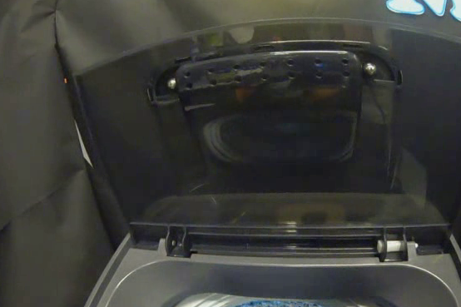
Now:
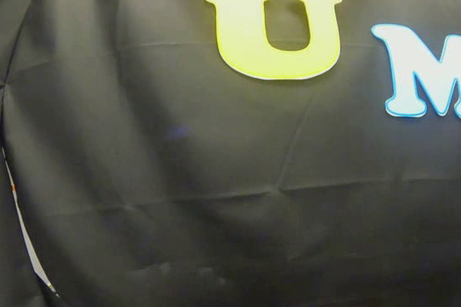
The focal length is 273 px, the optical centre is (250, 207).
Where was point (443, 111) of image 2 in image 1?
[440, 13]
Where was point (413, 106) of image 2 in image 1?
[411, 6]
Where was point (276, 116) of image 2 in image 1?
[292, 9]
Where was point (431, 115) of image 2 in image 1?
[429, 14]
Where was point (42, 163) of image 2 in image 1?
[94, 57]
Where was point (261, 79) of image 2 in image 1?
out of view
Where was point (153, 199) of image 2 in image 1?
hidden
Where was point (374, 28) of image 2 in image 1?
out of view
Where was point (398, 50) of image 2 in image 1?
out of view
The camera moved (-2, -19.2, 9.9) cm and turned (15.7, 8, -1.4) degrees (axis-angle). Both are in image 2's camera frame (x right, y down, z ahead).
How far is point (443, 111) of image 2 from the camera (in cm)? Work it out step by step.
Match in image 1: (440, 13)
Lens distortion: too large to triangulate
Depth ≈ 53.6 cm
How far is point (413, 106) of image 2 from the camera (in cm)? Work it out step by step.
Match in image 1: (411, 6)
Lens distortion: too large to triangulate
Depth ≈ 54.9 cm
